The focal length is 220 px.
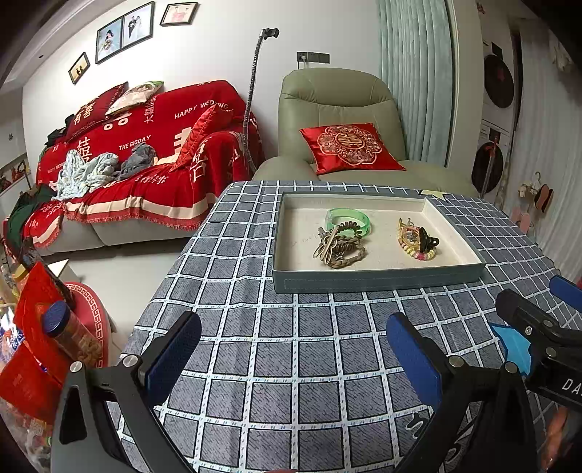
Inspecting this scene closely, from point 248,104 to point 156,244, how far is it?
102.7 centimetres

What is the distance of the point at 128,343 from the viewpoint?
7.13 inches

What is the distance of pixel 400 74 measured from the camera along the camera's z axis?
1052 mm

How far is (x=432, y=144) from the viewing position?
1.017 m

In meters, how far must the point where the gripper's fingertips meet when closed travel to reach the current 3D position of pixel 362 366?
0.105

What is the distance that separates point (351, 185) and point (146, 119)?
1578mm

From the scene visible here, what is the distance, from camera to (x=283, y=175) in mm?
756

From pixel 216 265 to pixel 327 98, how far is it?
4.094 ft

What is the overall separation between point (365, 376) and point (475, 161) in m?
1.996

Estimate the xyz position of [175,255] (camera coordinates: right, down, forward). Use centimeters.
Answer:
(-68.7, 3.8, 117.9)

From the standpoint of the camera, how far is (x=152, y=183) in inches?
35.68

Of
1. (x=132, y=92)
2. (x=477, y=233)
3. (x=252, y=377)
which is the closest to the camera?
(x=252, y=377)

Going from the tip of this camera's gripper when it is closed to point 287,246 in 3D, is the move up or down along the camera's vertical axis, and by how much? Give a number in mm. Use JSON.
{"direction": "up", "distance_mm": 38}

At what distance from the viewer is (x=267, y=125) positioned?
155.5 cm

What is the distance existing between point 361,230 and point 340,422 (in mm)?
259

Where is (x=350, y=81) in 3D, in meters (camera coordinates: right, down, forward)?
(0.348, -1.019, 1.058)

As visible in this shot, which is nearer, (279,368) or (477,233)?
(279,368)

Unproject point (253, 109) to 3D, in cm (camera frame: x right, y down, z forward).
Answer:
(-30.9, -107.8, 147.4)

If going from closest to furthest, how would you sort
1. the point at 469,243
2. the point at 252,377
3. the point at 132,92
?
1. the point at 252,377
2. the point at 469,243
3. the point at 132,92

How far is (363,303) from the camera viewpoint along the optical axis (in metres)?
0.236

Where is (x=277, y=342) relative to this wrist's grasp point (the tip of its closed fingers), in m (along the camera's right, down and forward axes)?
(-0.015, 0.054, 0.070)

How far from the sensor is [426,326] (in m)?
0.203

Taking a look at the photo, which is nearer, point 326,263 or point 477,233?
point 326,263

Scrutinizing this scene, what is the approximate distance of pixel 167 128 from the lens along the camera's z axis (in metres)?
1.223

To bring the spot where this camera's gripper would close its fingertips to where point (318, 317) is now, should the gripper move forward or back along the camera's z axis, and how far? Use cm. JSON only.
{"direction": "forward", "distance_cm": 9.3}

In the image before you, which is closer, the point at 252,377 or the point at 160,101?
the point at 252,377

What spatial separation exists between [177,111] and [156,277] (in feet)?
3.664
